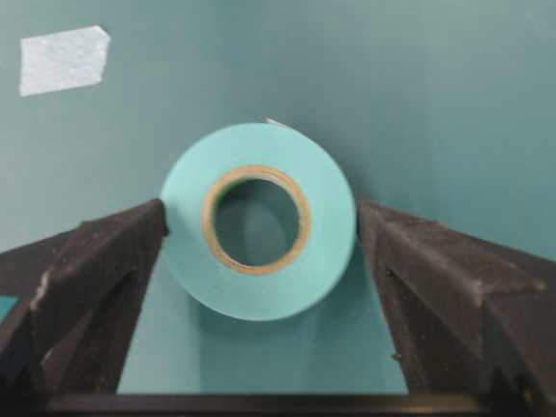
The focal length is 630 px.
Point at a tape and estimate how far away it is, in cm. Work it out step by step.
Pixel: (237, 155)
Endpoints: (258, 124), (258, 319)
Size in pixels = 319 - 124 = 195 px
Physical size ≈ 5.3 cm
Distance = focal length × physical size / size in pixels = 630 × 5.3 / 195 = 17.1 cm
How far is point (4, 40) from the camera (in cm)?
18.9
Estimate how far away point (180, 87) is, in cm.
18.6
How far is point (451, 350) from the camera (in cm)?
12.1
